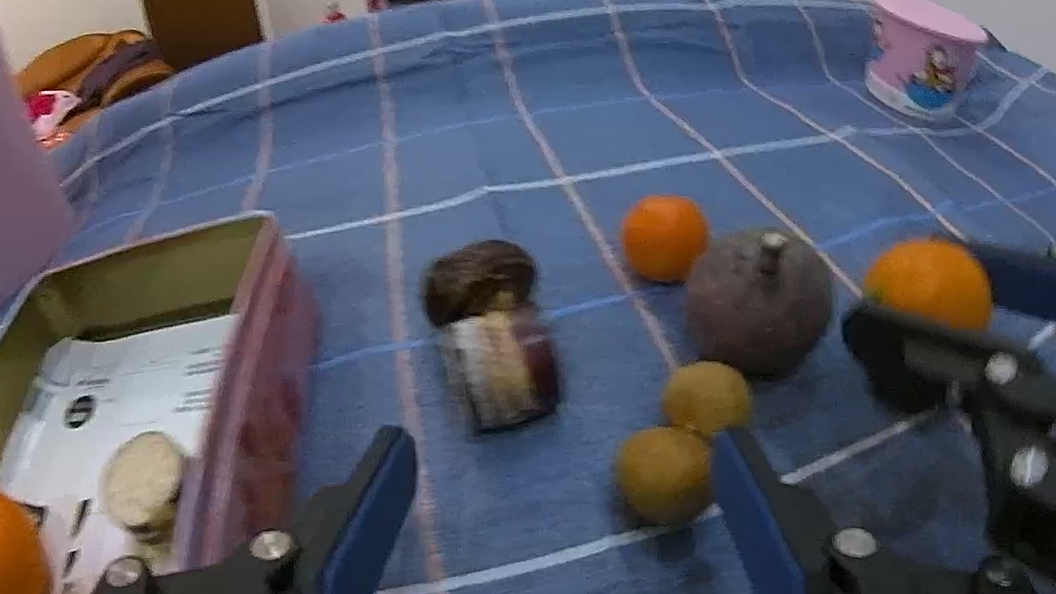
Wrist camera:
Which edge of the image, right or left, should be trimmed inward to remove the dark jar at pixel [503, 368] while keeping the pink cup?
(A) left
(B) right
(A)
Moving the purple mangosteen and the pink cup only sideways so that one eclipses the other as seen from the camera, which gets eclipsed, the purple mangosteen or the pink cup?
(A) the purple mangosteen
(B) the pink cup
(B)
Taking x as the pixel column, increasing rightward, which object would argmax over x return: the pink cup or the dark jar at pixel [503, 368]?
(A) the dark jar
(B) the pink cup
(B)
Does the right half of the photo contain more or less of the pink tin box at pixel [255, 363] than the left half?
(A) more
(B) less
(B)
If you guide a person facing the camera toward the small jar at pixel [145, 484] by clock directions, with 12 straight ahead, is it closer to 3 o'clock or 9 o'clock?
(A) 3 o'clock
(B) 9 o'clock
(A)
Once the image is turned upside down by a half-turn rotation, is the small jar at pixel [145, 484] on the right or left of the purple mangosteen?
(A) right
(B) left
(A)
